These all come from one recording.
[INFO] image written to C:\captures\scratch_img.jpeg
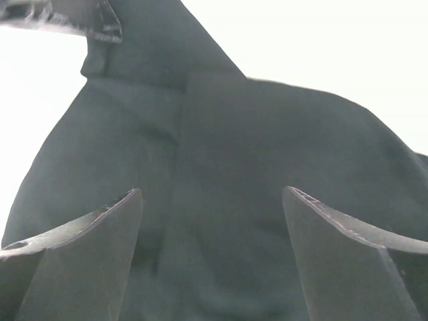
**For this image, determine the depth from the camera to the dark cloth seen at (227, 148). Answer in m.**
About 0.209 m

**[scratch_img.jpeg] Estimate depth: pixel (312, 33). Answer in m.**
About 0.195 m

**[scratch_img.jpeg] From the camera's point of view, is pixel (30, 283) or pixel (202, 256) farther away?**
Pixel (202, 256)

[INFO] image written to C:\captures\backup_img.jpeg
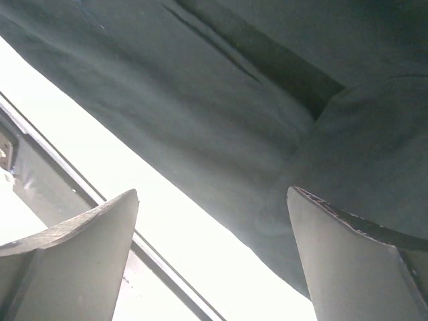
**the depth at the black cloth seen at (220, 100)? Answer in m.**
About 0.188 m

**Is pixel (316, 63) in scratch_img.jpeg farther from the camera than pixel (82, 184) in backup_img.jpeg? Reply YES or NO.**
NO

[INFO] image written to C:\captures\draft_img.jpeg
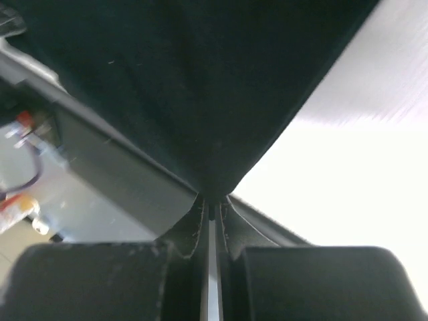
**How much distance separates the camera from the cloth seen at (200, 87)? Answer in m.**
About 0.192 m

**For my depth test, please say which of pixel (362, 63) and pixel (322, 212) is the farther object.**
Pixel (322, 212)

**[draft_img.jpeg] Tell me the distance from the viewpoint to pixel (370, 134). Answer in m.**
About 0.149 m

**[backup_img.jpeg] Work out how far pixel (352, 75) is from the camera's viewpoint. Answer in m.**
About 0.145 m

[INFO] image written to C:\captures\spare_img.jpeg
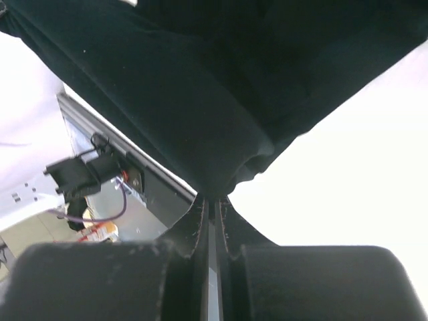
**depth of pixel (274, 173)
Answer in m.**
About 0.312 m

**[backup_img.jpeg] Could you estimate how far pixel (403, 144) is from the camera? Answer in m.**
About 0.148 m

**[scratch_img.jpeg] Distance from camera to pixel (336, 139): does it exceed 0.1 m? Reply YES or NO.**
YES

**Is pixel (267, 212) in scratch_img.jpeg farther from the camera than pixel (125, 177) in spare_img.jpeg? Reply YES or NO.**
NO

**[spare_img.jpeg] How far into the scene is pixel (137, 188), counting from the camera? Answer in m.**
About 0.605 m

